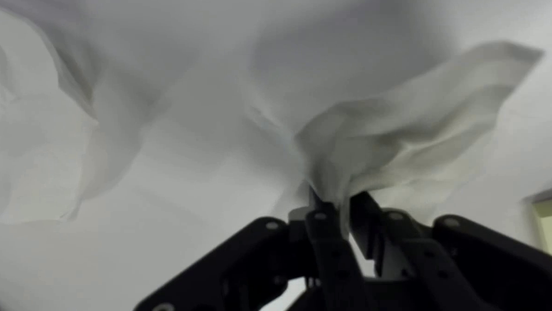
Depth-wise, how much farther is the crumpled white napkin at 405,128 than point 292,306? Round it.
The crumpled white napkin at 405,128 is farther by 0.06 metres.
What's the camera depth reading for point 257,59? Round it.
Somewhere near 0.14 metres.
Please determine how far apart point 292,306 and the crumpled white napkin at 405,128 are. Round it.
Roughly 0.09 metres in a straight line.
Where along the depth axis is point 345,110, counting from the camera? Round it.
Around 0.15 metres.
I'd like the distance from the camera to point 348,87. Round it.
Approximately 0.14 metres.
Tell me how far it is between point 11,182 and point 345,110. Round it.
It's about 0.19 metres.
